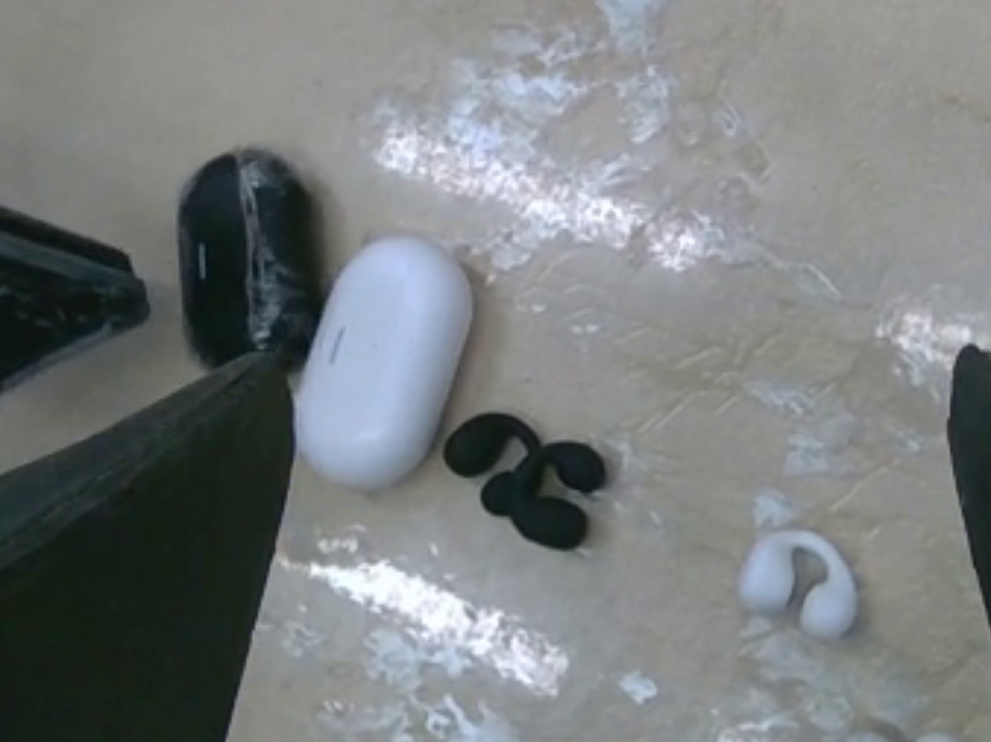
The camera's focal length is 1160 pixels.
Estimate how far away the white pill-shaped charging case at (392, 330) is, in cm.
29.5
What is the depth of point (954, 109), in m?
0.29
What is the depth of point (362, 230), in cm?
33.2
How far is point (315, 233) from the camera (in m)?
0.34
